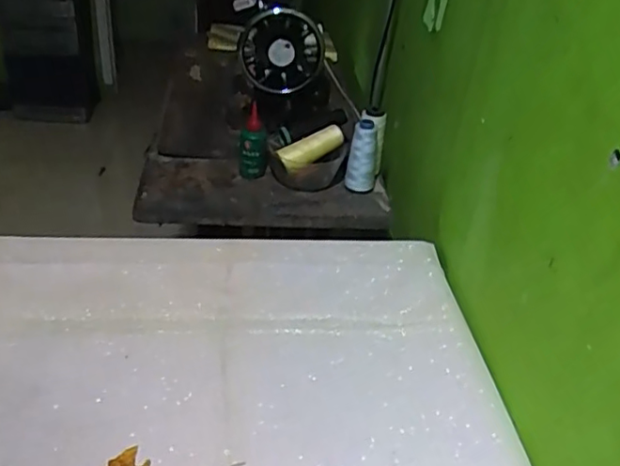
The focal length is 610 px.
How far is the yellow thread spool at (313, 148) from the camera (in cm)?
96.8
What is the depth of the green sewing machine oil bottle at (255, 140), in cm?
96.2
